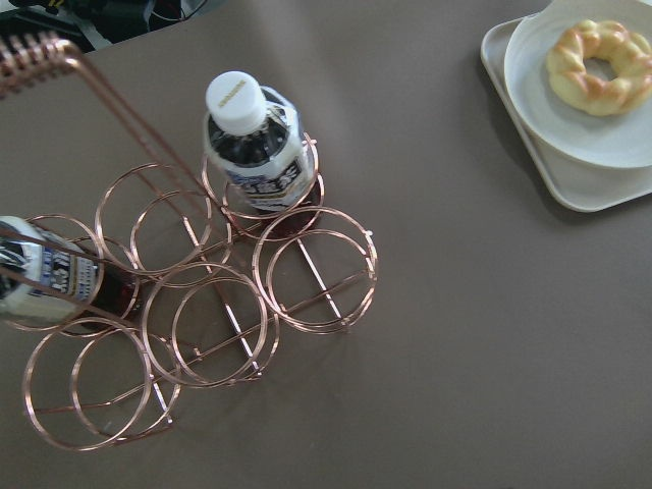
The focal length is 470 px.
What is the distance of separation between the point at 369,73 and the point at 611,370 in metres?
0.36

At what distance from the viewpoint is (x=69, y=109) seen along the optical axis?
1.661ft

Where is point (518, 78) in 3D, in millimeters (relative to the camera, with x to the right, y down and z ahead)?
(192, -169, 475)

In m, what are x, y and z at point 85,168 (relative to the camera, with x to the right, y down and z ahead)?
(-0.248, -0.081, 0.486)

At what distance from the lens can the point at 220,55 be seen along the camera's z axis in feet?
1.69

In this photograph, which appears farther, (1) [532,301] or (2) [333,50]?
(2) [333,50]

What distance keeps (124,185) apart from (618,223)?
48.1 centimetres

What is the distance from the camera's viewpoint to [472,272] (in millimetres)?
437

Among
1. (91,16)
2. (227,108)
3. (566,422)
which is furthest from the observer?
(91,16)

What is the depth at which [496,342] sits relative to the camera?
419 millimetres

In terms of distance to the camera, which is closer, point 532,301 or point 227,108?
point 227,108

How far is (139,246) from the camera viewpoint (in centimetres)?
46.1

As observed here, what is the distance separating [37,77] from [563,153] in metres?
0.43

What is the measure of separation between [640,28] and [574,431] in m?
0.41

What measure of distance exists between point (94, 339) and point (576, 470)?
0.43 metres

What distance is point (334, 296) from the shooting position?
437 millimetres

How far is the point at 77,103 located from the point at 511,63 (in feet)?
1.49

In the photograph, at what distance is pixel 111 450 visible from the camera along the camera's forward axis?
0.41m

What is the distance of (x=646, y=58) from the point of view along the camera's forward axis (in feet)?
1.49

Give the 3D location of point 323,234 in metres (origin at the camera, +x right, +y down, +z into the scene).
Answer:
(-0.003, -0.012, 0.454)

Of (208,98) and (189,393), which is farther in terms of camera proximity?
(189,393)

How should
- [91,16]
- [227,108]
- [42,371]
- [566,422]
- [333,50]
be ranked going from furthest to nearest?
1. [91,16]
2. [333,50]
3. [42,371]
4. [566,422]
5. [227,108]

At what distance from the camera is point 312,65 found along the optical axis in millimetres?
505
